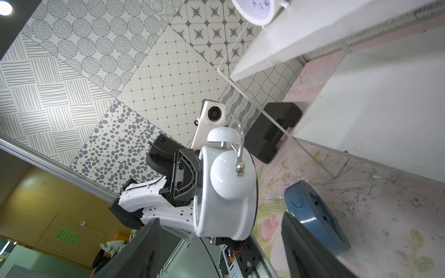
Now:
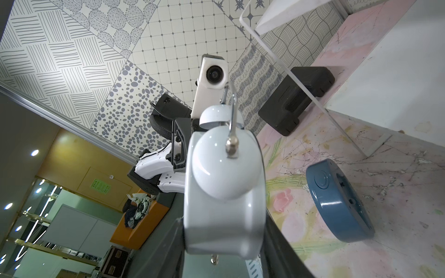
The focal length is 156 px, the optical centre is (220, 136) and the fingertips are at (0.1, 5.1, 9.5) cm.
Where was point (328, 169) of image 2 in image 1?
[301, 189]
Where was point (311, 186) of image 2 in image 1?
[289, 207]
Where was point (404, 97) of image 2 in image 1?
[346, 125]
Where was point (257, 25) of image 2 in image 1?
[232, 73]
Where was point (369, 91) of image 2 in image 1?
[323, 121]
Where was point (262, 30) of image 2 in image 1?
[236, 78]
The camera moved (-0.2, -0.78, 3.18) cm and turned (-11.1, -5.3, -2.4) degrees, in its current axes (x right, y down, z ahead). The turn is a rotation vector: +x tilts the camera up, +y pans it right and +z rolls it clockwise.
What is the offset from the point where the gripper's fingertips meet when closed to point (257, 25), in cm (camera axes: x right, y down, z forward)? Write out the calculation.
Same point in image 1: (232, 73)
Lens distortion: small
Without the rotation = (232, 73) rotated by (11.1, 5.3, 2.4) degrees = (252, 34)
Parallax in y = 34 - 25 = 9 px, too small to triangulate
Depth ~ 20.4 cm
Right of the camera ~ 4.9 cm
Down from the camera ~ -13.5 cm
From the fingertips = (right, down, depth) - fingertips = (4.9, -13.5, 20.4) - (0.1, 5.1, 9.5) = (4.8, -18.6, 10.9) cm
Would the fingertips close on that exact spot? no
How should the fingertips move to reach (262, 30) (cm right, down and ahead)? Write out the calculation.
Same point in image 1: (236, 78)
Lens distortion: small, but non-square pixels can throw off triangulation
Depth ~ 19.9 cm
Right of the camera ~ 5.4 cm
Down from the camera ~ -12.5 cm
From the fingertips = (right, down, depth) - fingertips = (5.4, -12.5, 19.9) - (0.1, 5.1, 9.5) = (5.3, -17.6, 10.4) cm
Would the fingertips close on that exact spot? no
